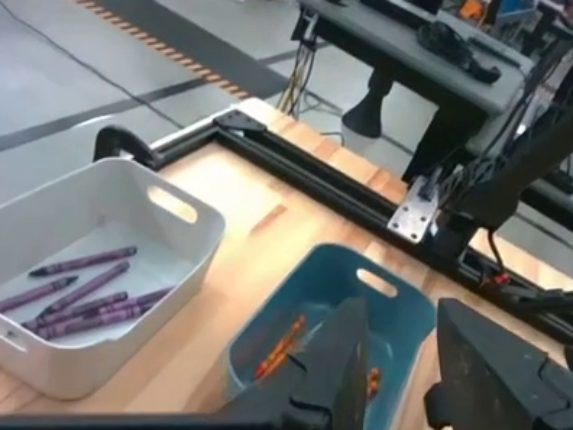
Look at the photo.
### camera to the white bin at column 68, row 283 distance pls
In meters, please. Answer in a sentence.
The depth of the white bin at column 68, row 283 is 0.451 m.

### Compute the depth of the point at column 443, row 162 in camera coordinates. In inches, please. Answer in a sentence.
The camera sees the point at column 443, row 162 at a depth of 36.1 in.

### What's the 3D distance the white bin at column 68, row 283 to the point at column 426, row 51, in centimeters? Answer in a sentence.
The straight-line distance between the white bin at column 68, row 283 and the point at column 426, row 51 is 78.6 cm.

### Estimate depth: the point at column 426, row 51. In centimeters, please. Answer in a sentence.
The range from the camera to the point at column 426, row 51 is 93.5 cm.

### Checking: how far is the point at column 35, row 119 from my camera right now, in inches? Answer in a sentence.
Along the camera's viewing axis, the point at column 35, row 119 is 80.7 in out.

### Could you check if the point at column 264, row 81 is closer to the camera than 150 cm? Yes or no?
No

